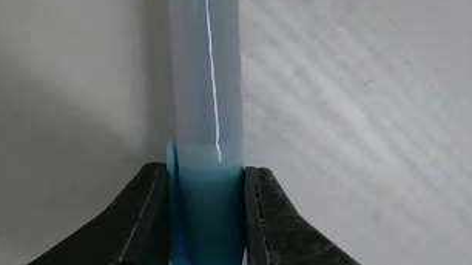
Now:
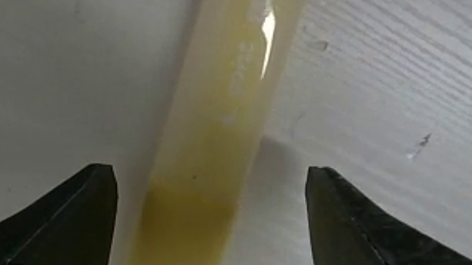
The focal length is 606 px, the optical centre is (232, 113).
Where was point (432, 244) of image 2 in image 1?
on the gripper
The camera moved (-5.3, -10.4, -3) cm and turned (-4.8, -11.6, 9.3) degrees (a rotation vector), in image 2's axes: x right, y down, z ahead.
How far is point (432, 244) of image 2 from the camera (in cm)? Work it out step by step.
In image 1: it moves with the camera, so can't triangulate
Depth ≈ 9.3 cm
